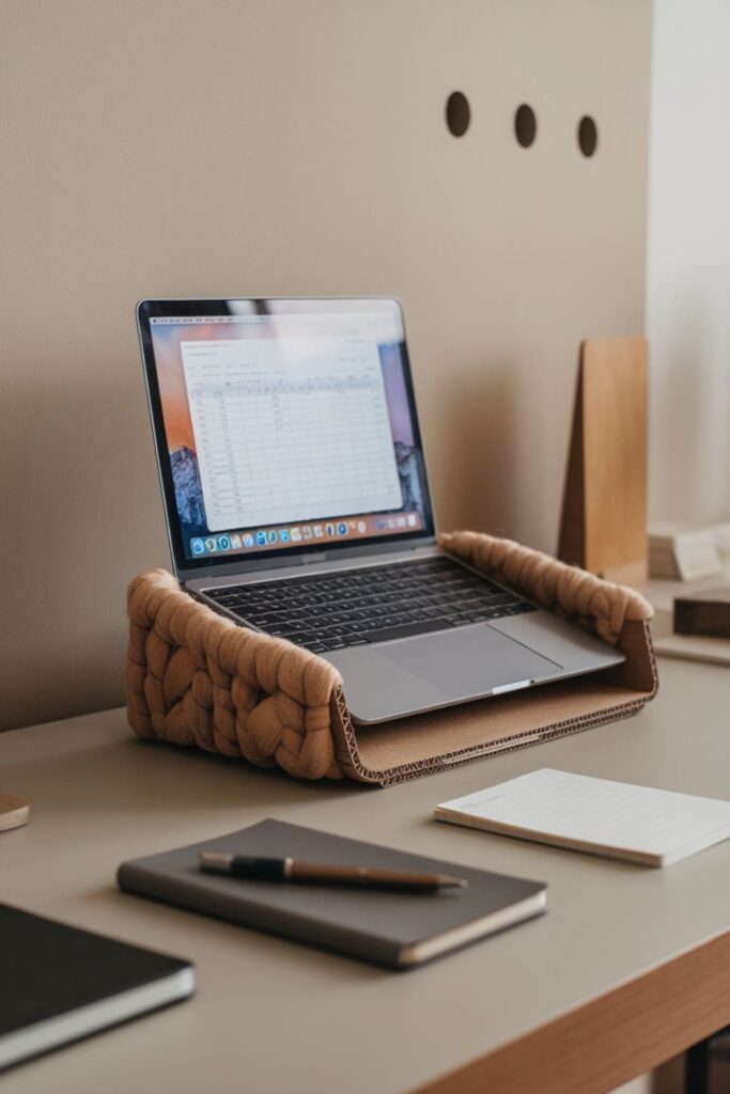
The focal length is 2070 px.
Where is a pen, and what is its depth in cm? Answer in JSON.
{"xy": [325, 873], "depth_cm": 104.1}
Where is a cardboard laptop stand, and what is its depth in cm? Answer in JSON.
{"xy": [310, 693], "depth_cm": 121.5}
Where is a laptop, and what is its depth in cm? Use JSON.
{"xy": [330, 504], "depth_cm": 147.3}
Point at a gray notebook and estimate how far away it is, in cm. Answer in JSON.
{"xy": [330, 905], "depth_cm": 102.2}
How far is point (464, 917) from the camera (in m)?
1.009
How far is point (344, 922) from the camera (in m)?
1.002
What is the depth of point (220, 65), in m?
1.519
